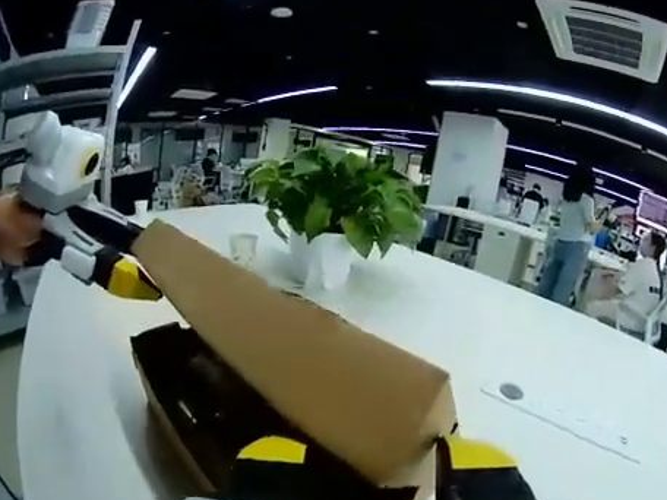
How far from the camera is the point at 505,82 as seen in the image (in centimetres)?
307.9

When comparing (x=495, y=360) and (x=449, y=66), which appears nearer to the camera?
(x=495, y=360)

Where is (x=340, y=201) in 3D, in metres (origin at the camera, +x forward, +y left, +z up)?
(0.592, -0.012, 0.095)

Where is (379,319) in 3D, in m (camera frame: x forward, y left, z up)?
(0.557, -0.085, -0.129)

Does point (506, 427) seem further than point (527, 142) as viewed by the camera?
No

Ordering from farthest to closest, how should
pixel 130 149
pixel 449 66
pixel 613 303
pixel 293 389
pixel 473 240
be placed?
pixel 130 149
pixel 473 240
pixel 449 66
pixel 613 303
pixel 293 389

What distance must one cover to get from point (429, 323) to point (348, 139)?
238.64 inches

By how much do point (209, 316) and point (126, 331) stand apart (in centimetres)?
38.8

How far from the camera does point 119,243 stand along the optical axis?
25.8cm

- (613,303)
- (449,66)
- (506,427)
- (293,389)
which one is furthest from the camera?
(449,66)

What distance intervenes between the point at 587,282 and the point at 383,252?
270.4cm

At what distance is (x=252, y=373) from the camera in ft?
0.399

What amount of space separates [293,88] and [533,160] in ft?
16.278

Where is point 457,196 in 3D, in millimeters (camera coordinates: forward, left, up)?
(5085, -2141, 989)

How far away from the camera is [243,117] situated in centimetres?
628.4

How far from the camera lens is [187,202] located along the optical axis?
188.62 inches

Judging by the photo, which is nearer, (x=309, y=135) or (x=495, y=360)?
(x=495, y=360)

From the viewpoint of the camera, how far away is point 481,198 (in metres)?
4.897

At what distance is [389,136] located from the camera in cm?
589.8

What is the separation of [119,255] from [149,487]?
0.208m

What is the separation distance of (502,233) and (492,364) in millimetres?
2746

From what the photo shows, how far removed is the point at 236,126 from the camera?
635.6 centimetres

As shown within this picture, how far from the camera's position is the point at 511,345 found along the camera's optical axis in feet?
1.635
